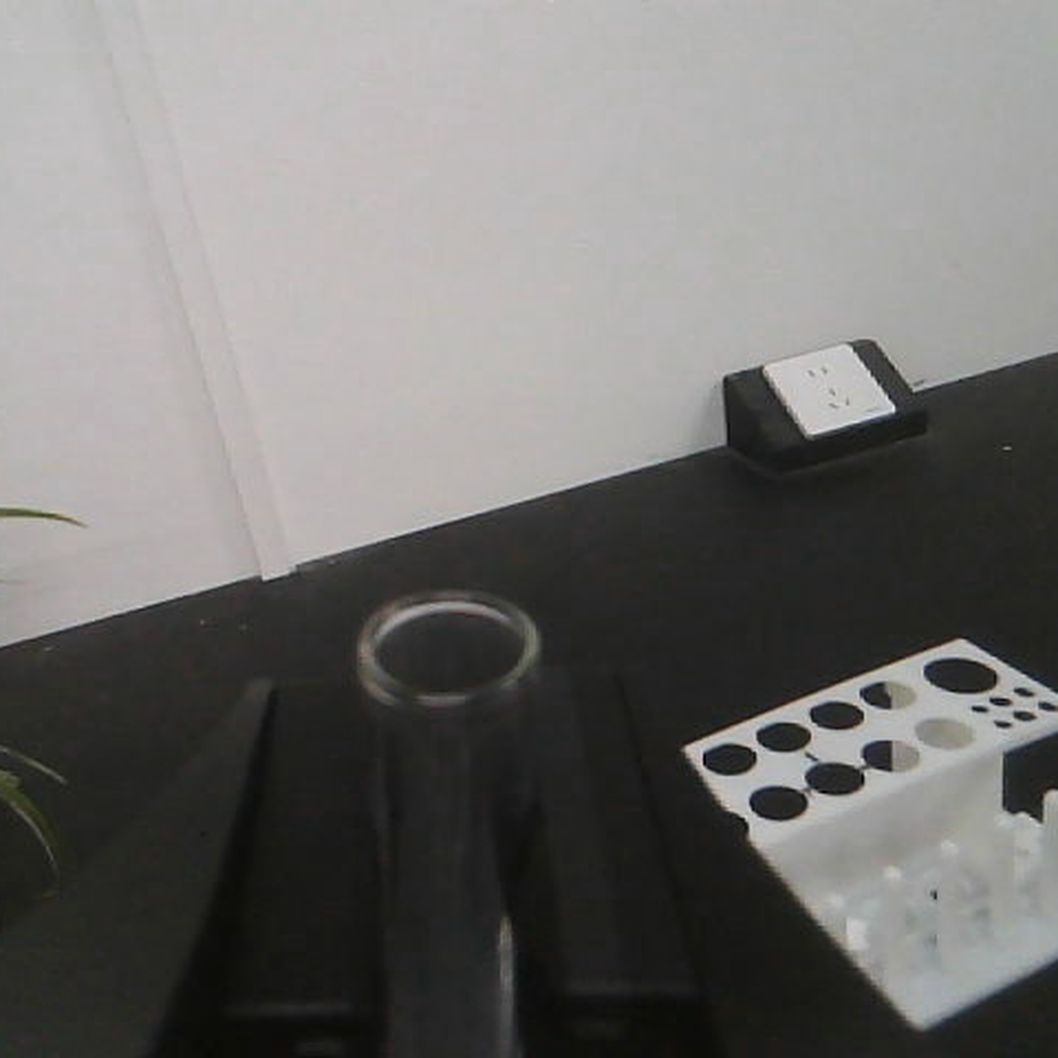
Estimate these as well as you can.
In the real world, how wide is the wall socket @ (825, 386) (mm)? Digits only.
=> 86
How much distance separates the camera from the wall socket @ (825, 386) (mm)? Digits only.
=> 972
